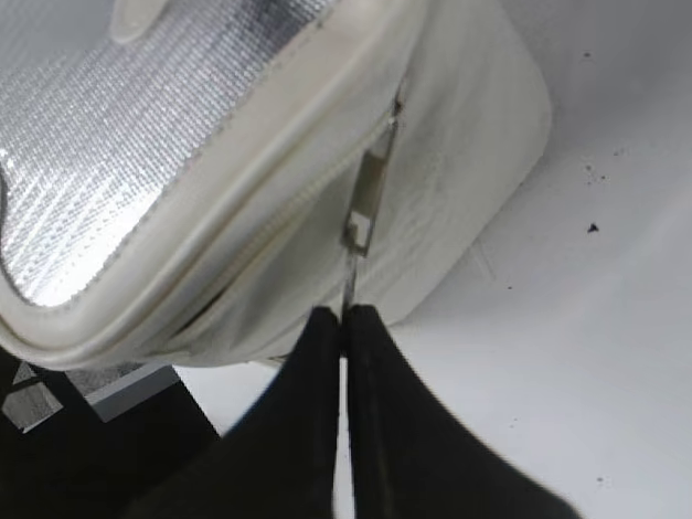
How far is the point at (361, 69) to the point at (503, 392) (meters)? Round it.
Straight line: 0.15 m.
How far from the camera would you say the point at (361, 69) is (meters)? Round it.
Around 0.10 m.
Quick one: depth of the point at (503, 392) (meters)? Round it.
Depth: 0.21 m.
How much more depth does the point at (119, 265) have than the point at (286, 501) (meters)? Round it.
The point at (119, 265) is farther by 0.05 m.
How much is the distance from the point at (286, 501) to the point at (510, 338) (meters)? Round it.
Roughly 0.16 m in a straight line.
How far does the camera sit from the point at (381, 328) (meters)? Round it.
Depth: 0.11 m.
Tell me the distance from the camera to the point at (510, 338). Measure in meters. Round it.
Close to 0.20 m.
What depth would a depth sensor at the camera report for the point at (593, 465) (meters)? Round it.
Estimated at 0.19 m.
